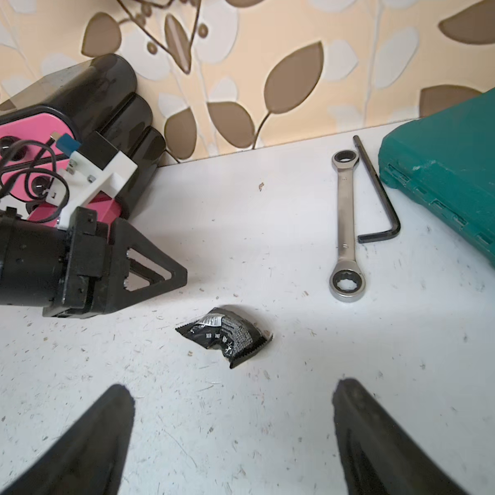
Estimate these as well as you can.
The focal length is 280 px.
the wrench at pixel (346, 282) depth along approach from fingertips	17 centimetres
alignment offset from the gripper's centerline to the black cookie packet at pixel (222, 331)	left 1 centimetre; down 9 centimetres
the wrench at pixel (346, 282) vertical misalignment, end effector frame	down 7 centimetres
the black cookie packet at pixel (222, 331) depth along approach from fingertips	13 centimetres
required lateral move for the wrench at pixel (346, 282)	right
